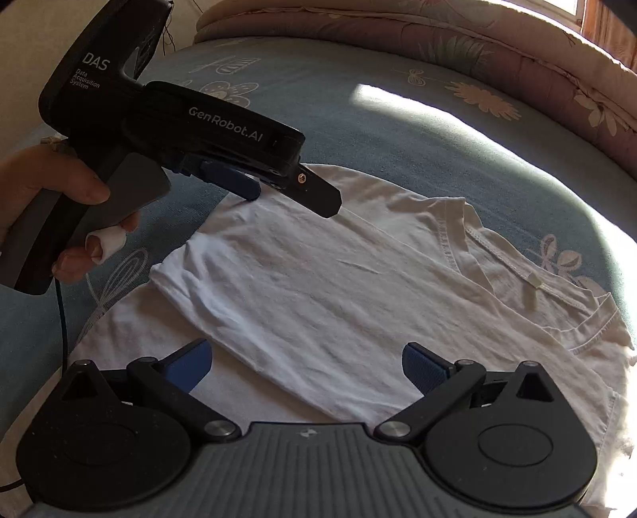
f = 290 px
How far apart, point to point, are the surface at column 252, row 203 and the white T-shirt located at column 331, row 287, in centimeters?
The distance is about 10.4 centimeters.
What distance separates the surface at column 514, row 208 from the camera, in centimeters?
Somewhere near 24.0 centimeters.
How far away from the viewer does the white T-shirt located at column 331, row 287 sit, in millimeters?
I'd estimate 201 millimeters.
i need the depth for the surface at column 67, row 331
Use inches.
It's about 7.3 inches away.
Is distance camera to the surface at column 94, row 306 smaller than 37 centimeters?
yes
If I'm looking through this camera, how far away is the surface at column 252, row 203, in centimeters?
24.6 centimeters or so.
